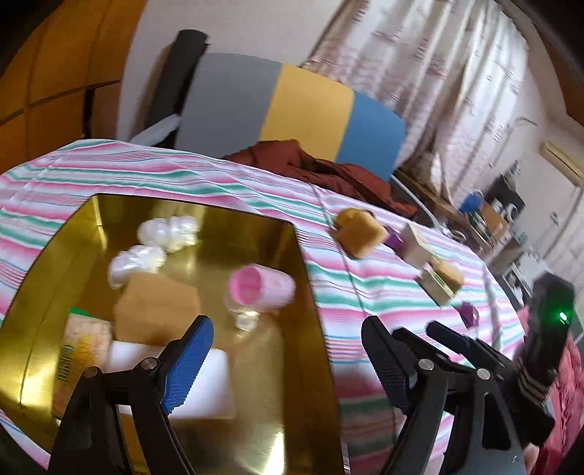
Prompt: How far is the point at [260, 341] from where the picture was taken?
A: 20 cm
B: 7 cm
C: 10 cm
D: 14 cm
Response: A

Prompt: Determine the distance from the point at [209, 370] to the point at [408, 371].
A: 6 cm
B: 13 cm
C: 9 cm
D: 19 cm
Response: B

Prompt: What's the camera's distance to the point at [271, 364]?
A: 79 cm
B: 9 cm
C: 19 cm
D: 38 cm
Response: C

Prompt: What's the camera's distance to the point at [209, 370]?
A: 27 cm
B: 104 cm
C: 53 cm
D: 14 cm
Response: D

